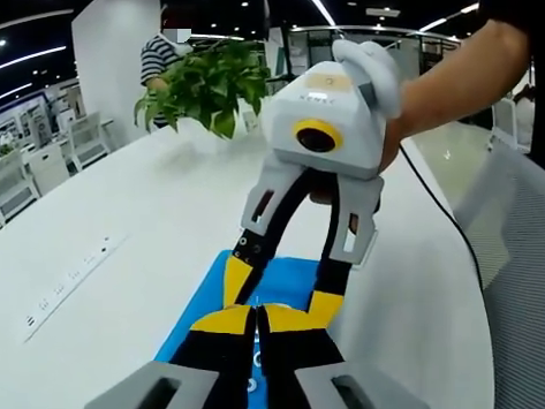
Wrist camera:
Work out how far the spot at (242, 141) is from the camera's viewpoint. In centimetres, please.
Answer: Roughly 79.1 cm.
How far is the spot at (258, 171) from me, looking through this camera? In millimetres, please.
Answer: About 572 mm from the camera.
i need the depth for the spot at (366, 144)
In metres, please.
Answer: It's 0.127 m away.
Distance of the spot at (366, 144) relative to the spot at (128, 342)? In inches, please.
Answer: About 12.0 in, straight-line.
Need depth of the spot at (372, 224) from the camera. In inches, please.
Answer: Depth: 6.2 in.
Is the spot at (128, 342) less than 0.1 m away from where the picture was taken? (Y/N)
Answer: N.
